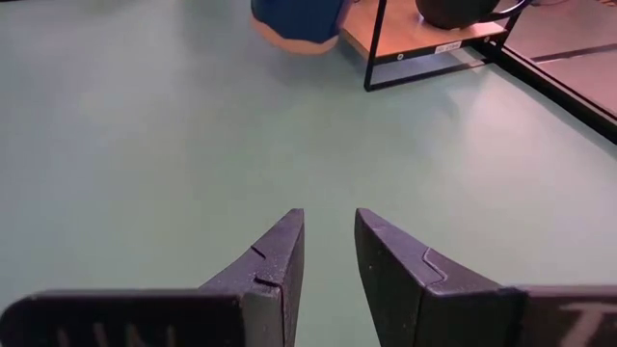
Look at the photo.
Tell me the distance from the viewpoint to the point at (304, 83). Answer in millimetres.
384 millimetres.

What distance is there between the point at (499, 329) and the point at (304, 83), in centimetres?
36.9 centimetres.

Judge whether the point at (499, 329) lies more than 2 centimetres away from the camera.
Yes.

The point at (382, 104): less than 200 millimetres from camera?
No.

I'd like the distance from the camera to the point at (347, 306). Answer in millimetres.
213 millimetres.

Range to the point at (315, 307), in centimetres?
21.2 centimetres.

